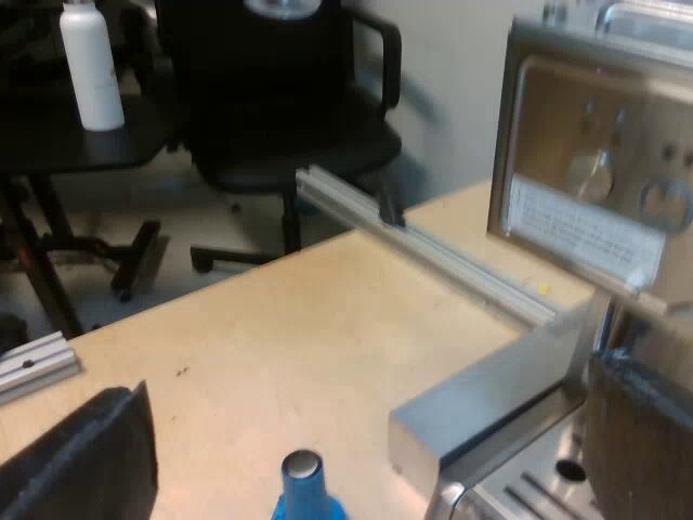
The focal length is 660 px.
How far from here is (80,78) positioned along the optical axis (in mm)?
1116

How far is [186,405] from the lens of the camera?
20.80 inches

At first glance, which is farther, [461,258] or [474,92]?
[474,92]

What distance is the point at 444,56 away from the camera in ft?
5.586

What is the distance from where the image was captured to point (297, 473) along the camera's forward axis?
15.11 inches

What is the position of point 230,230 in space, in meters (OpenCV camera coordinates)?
(-0.411, -0.136, 2.152)

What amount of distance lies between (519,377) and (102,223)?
6.524 feet

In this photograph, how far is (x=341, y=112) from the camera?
1.613 m

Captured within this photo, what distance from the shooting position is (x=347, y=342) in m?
0.587

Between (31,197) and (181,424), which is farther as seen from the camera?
(31,197)

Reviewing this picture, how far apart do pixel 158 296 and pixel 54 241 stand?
0.413 metres

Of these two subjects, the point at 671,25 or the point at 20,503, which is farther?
the point at 671,25

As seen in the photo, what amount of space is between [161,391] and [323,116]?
1.157 metres

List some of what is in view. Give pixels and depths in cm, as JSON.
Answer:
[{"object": "blue tamper", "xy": [303, 490], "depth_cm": 38.4}, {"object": "black office chair", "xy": [282, 119], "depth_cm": 157.9}, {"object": "wooden table", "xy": [271, 336], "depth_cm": 59.6}, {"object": "aluminium rail", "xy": [433, 255], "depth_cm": 65.7}, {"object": "white bottle", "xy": [91, 67], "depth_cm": 110.8}]

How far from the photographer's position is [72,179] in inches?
97.35

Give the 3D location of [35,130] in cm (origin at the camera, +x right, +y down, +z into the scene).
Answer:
(-56.8, -25.0, 118.0)

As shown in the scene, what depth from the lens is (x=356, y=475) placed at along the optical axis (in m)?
0.468

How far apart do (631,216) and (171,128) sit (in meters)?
1.058
